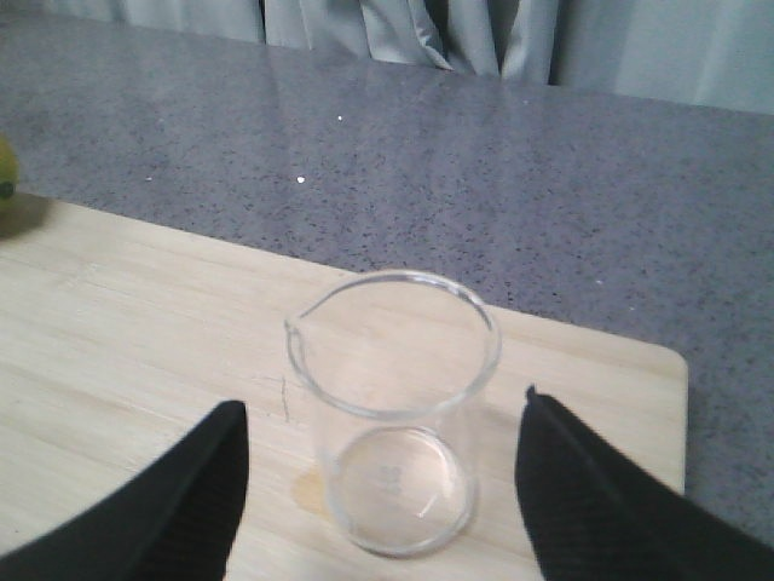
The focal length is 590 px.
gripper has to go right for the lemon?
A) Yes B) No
B
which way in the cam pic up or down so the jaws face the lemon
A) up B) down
A
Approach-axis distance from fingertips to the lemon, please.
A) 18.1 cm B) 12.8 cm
A
